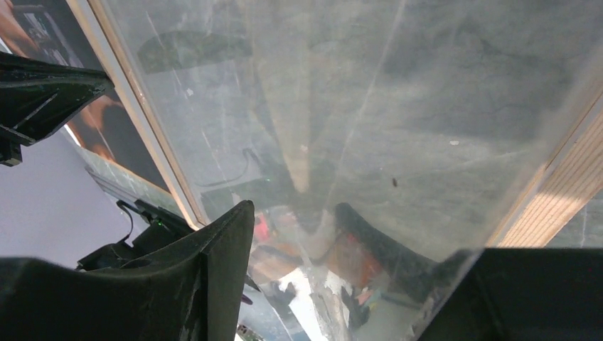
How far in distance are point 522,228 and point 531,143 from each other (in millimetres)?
50

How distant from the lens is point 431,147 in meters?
0.16

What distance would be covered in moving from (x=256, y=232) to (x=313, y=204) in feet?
0.42

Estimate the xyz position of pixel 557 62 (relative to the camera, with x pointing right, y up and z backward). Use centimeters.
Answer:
(8.9, 3.8, -10.8)

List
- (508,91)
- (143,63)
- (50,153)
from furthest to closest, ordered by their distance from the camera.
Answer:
(50,153) > (143,63) > (508,91)

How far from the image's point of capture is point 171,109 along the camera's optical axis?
28.8 cm

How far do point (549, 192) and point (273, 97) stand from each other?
0.514 feet

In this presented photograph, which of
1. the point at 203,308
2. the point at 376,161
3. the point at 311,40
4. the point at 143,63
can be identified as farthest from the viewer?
the point at 143,63

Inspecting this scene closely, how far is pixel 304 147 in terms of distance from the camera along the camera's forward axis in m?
0.22

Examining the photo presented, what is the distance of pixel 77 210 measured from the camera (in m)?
0.70

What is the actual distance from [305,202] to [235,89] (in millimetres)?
108

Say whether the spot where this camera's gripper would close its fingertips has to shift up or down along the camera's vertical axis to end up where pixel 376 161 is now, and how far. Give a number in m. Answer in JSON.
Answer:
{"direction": "up", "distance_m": 0.023}

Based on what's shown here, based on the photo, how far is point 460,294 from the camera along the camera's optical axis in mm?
38

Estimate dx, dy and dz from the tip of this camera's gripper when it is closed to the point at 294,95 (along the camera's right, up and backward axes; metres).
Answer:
(-0.002, 0.064, -0.040)

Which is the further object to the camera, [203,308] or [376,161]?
[376,161]

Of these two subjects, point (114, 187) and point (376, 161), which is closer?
point (376, 161)

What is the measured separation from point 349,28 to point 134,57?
21.3 cm

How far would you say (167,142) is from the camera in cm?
33.7

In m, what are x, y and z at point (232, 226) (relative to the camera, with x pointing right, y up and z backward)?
(-0.026, -0.021, -0.109)

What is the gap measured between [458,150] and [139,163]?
0.43 meters

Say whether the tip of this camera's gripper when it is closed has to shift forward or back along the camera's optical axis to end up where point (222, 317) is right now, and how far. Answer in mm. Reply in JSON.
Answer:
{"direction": "back", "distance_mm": 53}

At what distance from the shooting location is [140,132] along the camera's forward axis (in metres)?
0.32

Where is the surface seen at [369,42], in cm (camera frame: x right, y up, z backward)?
(2.9, 5.8, -14.2)

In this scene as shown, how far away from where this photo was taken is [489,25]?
11.2 cm

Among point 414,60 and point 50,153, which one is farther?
point 50,153

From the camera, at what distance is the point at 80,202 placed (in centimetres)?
69.9

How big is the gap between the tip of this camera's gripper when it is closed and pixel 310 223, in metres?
0.13
